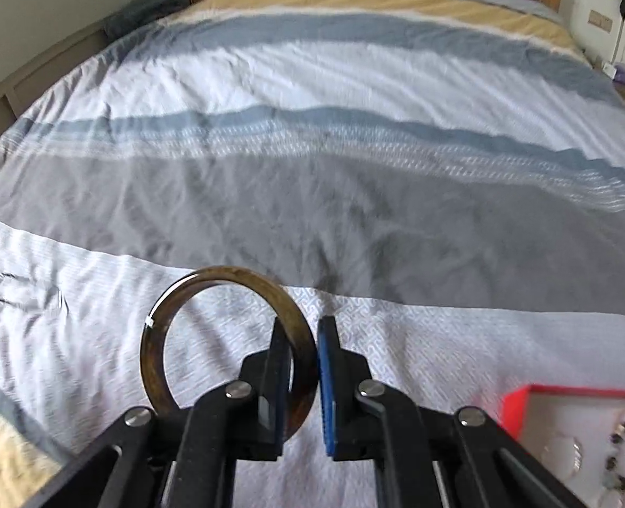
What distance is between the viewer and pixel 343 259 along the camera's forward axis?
0.838 feet

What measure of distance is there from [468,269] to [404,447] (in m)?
0.216

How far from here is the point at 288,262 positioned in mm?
259

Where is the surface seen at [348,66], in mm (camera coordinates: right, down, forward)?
(64, -325, 502)

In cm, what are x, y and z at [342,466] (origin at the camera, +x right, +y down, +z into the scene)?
(1.9, 13.1, 17.0)

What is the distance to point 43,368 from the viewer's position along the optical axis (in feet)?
0.663

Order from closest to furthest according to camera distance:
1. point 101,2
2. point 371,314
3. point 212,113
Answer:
point 371,314
point 212,113
point 101,2

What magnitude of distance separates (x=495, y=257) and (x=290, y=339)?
0.720 ft

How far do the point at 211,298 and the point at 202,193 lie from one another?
126 millimetres

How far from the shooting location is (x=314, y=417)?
19.0 centimetres

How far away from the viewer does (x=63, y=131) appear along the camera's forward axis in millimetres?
462

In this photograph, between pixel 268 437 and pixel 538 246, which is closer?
pixel 268 437

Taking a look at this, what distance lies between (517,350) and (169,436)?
0.231 m

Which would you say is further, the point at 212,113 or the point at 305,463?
the point at 212,113

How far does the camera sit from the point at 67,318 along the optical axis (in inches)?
9.21

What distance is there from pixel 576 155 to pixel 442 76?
0.875ft

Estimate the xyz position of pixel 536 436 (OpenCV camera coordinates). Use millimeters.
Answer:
(158, 130, 162)

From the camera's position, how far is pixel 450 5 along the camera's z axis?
81.0 cm

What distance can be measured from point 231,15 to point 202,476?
3.930ft

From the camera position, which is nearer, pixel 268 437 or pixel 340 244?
pixel 268 437

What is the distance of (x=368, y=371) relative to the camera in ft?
0.304

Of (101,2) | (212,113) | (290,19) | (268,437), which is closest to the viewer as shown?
(268,437)

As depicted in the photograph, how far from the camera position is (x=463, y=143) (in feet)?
1.160
